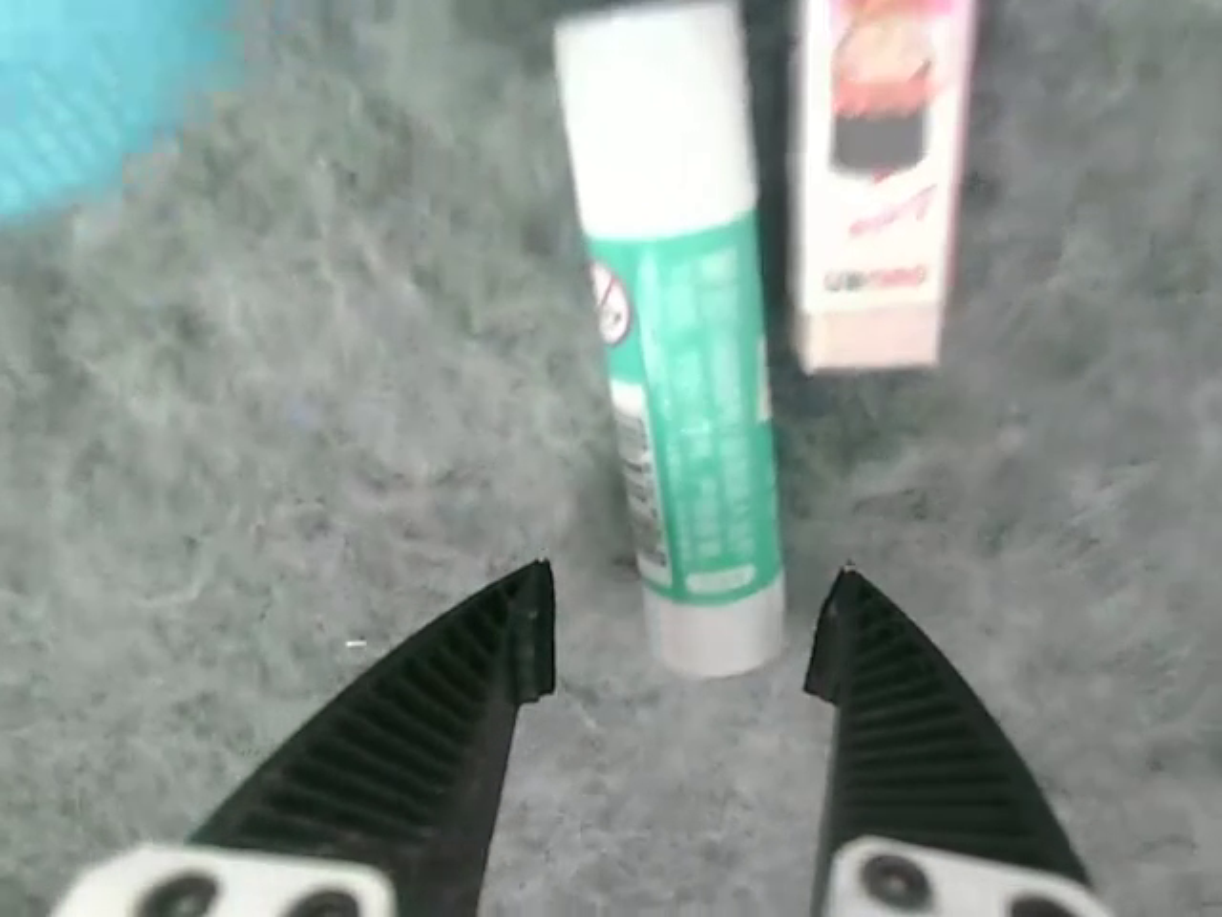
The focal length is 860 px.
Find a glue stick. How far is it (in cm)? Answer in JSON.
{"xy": [680, 381], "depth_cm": 10.3}
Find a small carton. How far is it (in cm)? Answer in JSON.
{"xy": [881, 172], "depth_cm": 9.5}
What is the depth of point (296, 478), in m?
0.129
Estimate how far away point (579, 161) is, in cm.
9.8
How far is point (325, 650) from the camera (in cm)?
14.3
